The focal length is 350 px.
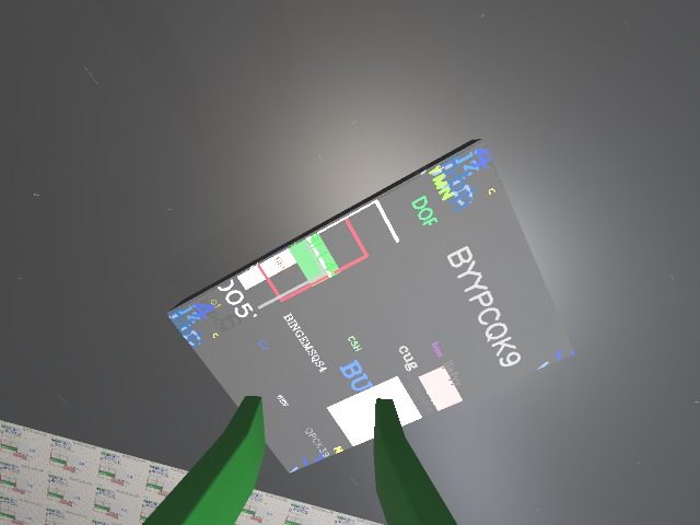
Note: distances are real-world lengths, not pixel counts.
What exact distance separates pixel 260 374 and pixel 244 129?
130 millimetres

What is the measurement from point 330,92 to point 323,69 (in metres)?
0.01

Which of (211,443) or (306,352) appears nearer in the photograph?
(306,352)

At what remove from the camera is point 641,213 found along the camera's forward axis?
0.590ft

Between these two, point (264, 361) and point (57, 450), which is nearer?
point (264, 361)

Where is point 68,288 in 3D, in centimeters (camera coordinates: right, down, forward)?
(-16.2, 1.5, 20.3)

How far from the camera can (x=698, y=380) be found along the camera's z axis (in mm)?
207

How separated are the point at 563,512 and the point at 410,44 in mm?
306

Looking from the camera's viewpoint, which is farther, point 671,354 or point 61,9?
point 671,354

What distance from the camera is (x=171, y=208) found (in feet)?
0.61

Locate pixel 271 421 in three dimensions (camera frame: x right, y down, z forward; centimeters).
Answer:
(-4.5, 9.3, 20.5)

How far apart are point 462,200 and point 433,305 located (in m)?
0.05

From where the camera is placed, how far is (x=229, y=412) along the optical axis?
226 millimetres

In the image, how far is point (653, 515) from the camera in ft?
0.79

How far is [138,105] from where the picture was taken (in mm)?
172

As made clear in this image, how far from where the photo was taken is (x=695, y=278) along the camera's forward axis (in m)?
0.19

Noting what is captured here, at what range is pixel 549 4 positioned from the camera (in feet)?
0.51
